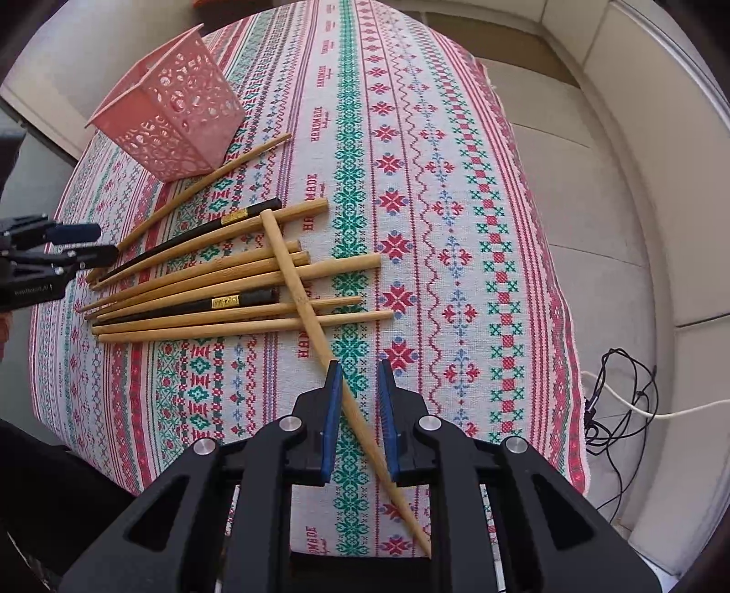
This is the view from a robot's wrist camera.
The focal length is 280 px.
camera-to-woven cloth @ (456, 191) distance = 149 mm
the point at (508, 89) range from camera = 475 mm
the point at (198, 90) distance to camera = 126 mm
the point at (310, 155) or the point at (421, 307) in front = The point at (421, 307)
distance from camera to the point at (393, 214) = 151 mm
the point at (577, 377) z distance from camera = 138 mm
